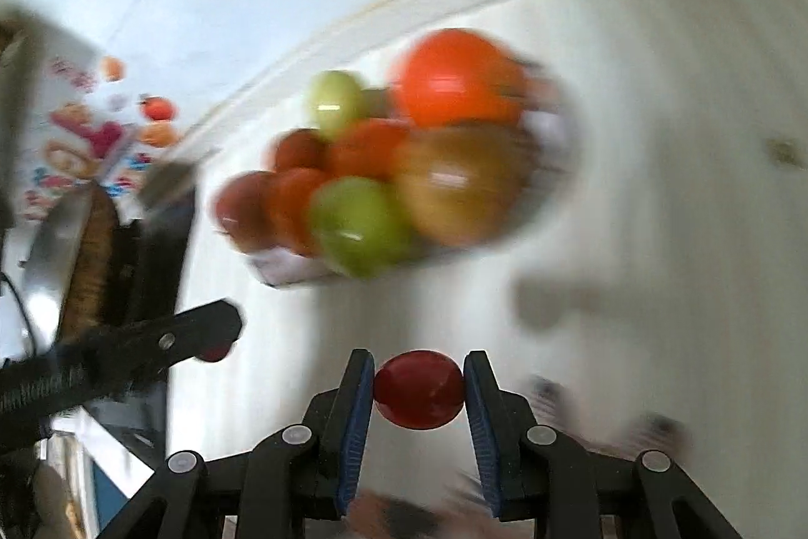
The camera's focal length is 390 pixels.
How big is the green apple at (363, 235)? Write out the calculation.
Physical size ~ 5.6 cm
Endpoints: (334, 181), (382, 269)
Apparent size = sqrt((382 - 334)**2 + (269 - 181)**2) = 100 px
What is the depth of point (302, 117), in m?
0.385
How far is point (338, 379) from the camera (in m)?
0.260
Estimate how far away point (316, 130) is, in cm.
28.1
